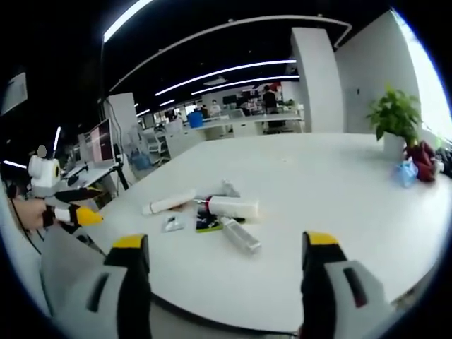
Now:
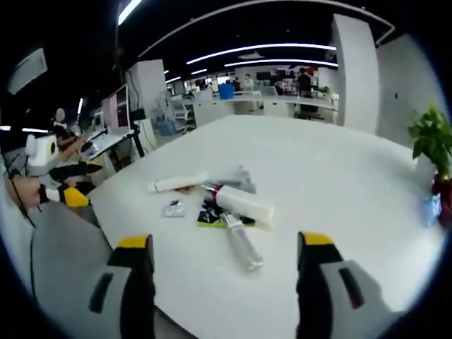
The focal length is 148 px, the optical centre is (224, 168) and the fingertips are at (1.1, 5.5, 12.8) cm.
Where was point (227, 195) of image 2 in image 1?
[218, 202]
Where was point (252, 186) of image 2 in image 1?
[236, 194]
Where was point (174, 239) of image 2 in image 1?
[178, 247]
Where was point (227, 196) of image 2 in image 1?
[218, 203]
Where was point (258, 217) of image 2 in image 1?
[247, 215]
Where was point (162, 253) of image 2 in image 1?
[166, 259]
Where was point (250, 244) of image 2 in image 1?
[246, 232]
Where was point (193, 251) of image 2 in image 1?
[198, 252]
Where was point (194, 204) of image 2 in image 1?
[190, 217]
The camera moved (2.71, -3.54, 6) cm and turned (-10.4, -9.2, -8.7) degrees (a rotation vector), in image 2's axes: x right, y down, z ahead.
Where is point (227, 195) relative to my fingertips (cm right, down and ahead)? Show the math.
Match in image 1: (218, 202)
Lens distortion: small
With the camera's turn undone = (218, 202) rotated by (10.4, 9.2, 8.7) degrees = (239, 175)
Parallax in y = 175 − 195 = -20 px
Pixels from centre = 175 − 168 = 7 px
Depth = (focal length × move down − pixels from centre × move ahead) / parallax = (148 × (-3.54) − 7 × 6) / (-20) = (-523.92 − 42) / (-20) = -565.92 / (-20) = 28.3 cm
Right of the camera = (x − centre x) × depth / focal length = (227 − 224) × 28.3 / 148 = 0.6 cm
Down from the camera = (y − centre y) × depth / focal length = (195 − 168) × 28.3 / 148 = 5.2 cm
From the fingertips = (right, down, depth) − fingertips = (0.6, 5.2, 28.3) − (1.1, 5.5, 12.8) = (-0.5, -0.3, 15.5) cm
Between the fingers? no
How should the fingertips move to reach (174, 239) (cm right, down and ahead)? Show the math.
Match in image 1: (178, 247)
Lens distortion: significant, but it mostly cancels in the depth
With the camera's turn undone = (178, 247) rotated by (10.4, 9.2, 8.7) degrees = (197, 208)
Parallax in y = 208 − 239 = -31 px
Pixels from centre = 208 − 168 = 40 px
Depth = (focal length × move down − pixels from centre × move ahead) / parallax = (148 × (-3.54) − 40 × 6) / (-31) = (-523.92 − 240) / (-31) = -763.92 / (-31) = 24.6 cm
Right of the camera ≈ -9.6 cm
Down from the camera ≈ 13.5 cm
From the fingertips = (right, down, depth) − fingertips = (-9.6, 13.5, 24.6) − (1.1, 5.5, 12.8) = (-10.7, 8.0, 11.8) cm
Between the fingers? no
